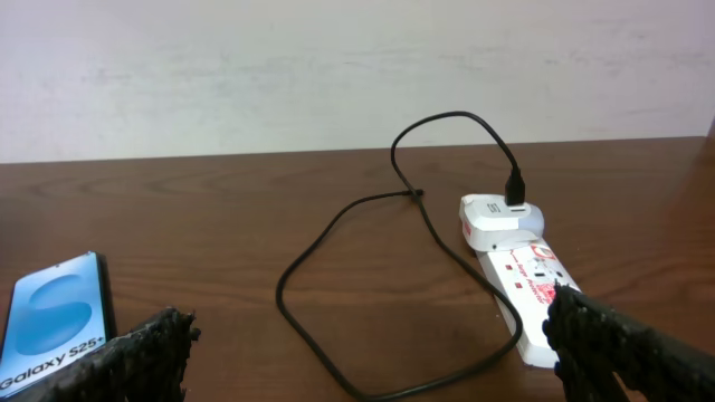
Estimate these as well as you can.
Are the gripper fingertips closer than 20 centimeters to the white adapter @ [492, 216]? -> no
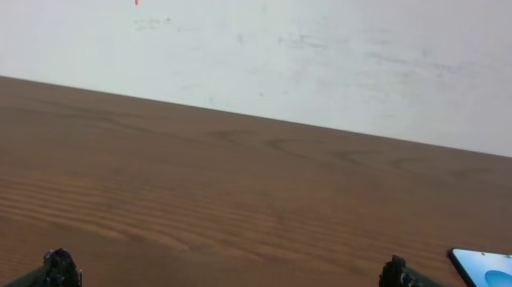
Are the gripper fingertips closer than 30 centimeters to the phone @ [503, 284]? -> no
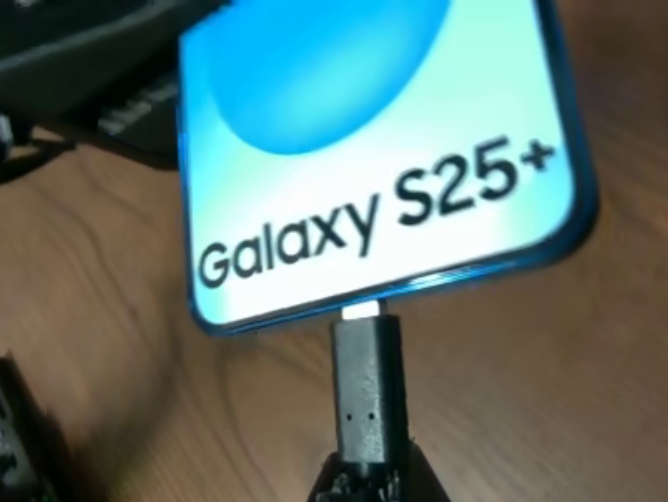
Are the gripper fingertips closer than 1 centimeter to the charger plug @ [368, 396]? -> no
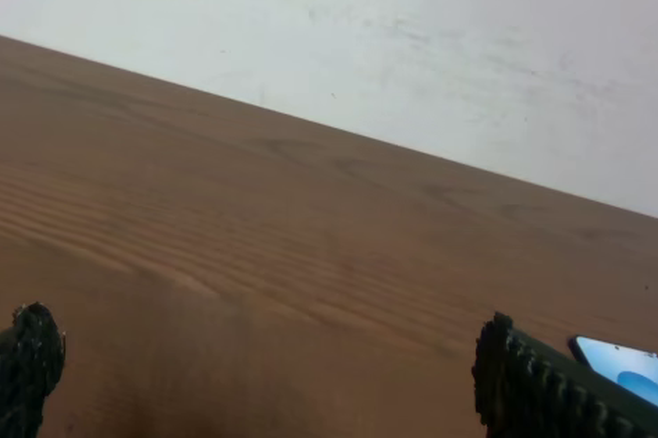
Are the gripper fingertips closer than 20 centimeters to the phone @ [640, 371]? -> no
